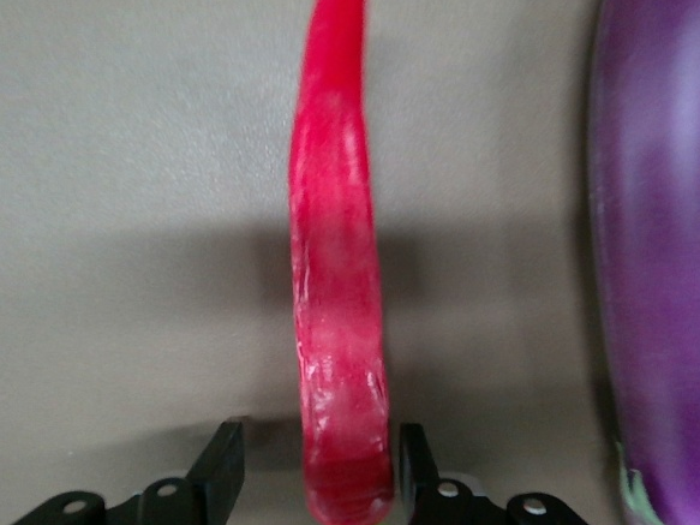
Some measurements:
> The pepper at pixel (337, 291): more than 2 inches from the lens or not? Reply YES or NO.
YES.
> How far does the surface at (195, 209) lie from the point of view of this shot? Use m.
0.144 meters.
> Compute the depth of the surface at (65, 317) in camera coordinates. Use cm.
14.4 centimeters.
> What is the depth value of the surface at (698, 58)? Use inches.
4.6 inches.
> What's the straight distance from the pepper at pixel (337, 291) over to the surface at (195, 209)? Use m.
0.053 meters.
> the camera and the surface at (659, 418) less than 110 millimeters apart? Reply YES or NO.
NO.
